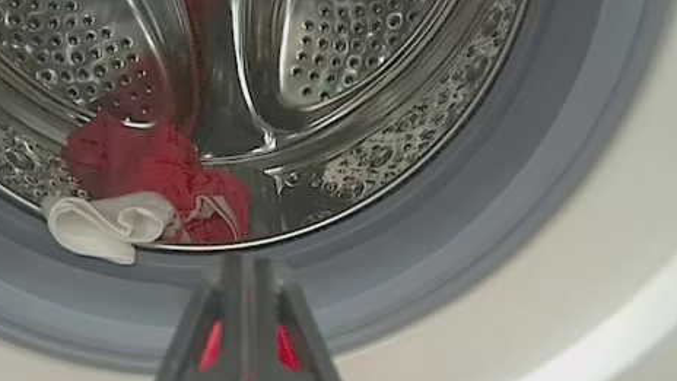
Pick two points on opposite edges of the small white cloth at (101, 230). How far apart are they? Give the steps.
True size ≈ 5.2 cm
Edge pixels: (53, 233), (168, 226)
Apparent size = √((168 - 53)² + (233 - 226)²) = 115 px
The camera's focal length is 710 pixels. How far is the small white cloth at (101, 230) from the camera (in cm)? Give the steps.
Distance = focal length · true size / apparent size = 710 · 5.2 / 115 = 32.1 cm
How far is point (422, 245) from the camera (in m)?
0.28
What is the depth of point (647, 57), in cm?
22.8
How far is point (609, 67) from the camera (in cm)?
22.9
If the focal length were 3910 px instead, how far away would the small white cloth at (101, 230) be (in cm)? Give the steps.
Distance = focal length · true size / apparent size = 3910 · 5.2 / 115 = 176.8 cm
